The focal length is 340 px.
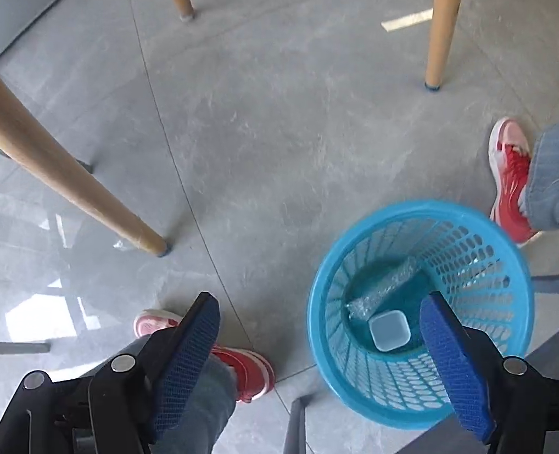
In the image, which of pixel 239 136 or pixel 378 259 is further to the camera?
pixel 239 136

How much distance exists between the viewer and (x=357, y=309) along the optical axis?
1.820 feet

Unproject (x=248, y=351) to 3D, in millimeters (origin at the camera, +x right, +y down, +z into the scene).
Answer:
(-59, 222, 576)

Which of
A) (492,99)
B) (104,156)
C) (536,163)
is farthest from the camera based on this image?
(104,156)

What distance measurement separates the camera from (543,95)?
1.957 feet

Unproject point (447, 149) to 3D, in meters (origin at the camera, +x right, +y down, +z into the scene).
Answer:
(0.338, -0.156, 0.608)

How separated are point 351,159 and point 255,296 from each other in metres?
0.317

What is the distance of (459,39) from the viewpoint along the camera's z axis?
65.5 centimetres

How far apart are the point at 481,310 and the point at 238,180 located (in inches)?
19.50

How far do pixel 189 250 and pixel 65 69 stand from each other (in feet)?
2.489

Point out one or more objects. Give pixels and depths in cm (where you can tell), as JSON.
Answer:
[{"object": "small pale-blue square cup", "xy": [389, 331], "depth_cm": 50.8}, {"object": "crumpled clear plastic wrapper", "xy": [385, 290]}, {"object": "blue perforated waste basket", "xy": [396, 392], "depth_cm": 38.6}]

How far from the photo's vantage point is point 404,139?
2.054ft

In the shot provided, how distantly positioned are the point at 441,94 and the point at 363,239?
46.1 centimetres

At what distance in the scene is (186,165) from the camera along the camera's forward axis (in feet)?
2.238

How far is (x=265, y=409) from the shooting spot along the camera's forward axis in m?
0.563

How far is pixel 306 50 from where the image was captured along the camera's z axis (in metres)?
0.698

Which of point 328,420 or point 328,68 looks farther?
point 328,68

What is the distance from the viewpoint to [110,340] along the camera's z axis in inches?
25.09
